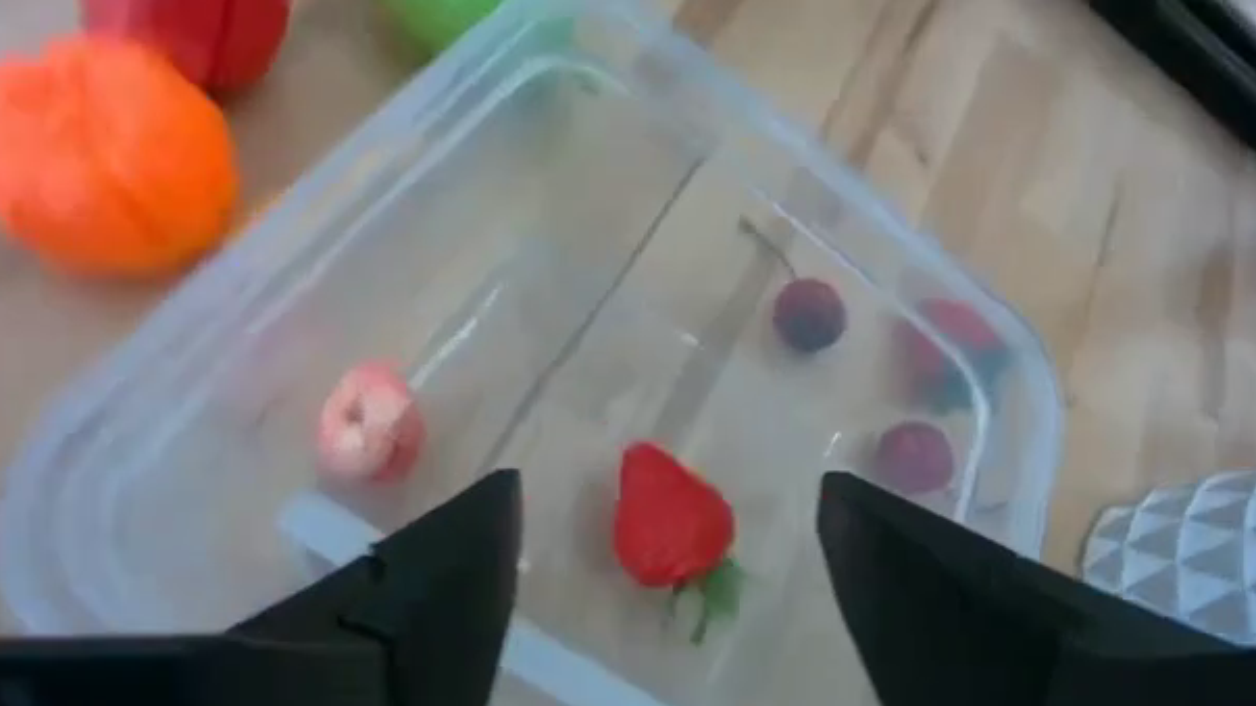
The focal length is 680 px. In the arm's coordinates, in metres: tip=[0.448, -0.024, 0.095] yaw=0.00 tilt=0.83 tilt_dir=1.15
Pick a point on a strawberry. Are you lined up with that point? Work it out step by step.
Strawberry: at (671, 517)
Going straight down, the gripper lands at: (523, 562)
Gap right in the image ≈ 0.028 m
Gap up in the image ≈ 0.009 m
Image right, in the arm's axes = (cos(yaw), sin(yaw)) = (cos(0.00), sin(0.00)) = (1.000, 0.000)
Image up, in the arm's axes = (-sin(yaw), cos(yaw)) = (0.000, 1.000)
Move = gap right · image right + gap up · image up = 0.028 · (1.000, 0.000) + 0.009 · (0.000, 1.000) = (0.028, 0.009) m
Goal = tip + move = (0.448, -0.024) + (0.028, 0.009) = (0.476, -0.015) m
Distance to move = √(0.028² + 0.009²) = 0.029 m
Lined up (within 0.02 m)? 0.029 ≥ 0.02, so no
